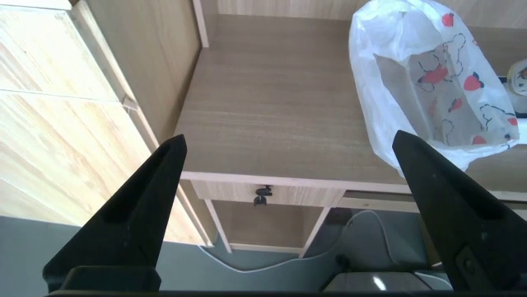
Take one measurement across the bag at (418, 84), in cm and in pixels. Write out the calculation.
Actual span ≈ 20.6 cm
Edge pixels: (360, 99), (491, 66)
Span in the image = sqrt((491 - 360)^2 + (99 - 66)^2) = 135 px
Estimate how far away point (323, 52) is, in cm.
60.4
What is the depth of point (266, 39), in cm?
62.4
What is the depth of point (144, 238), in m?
0.089
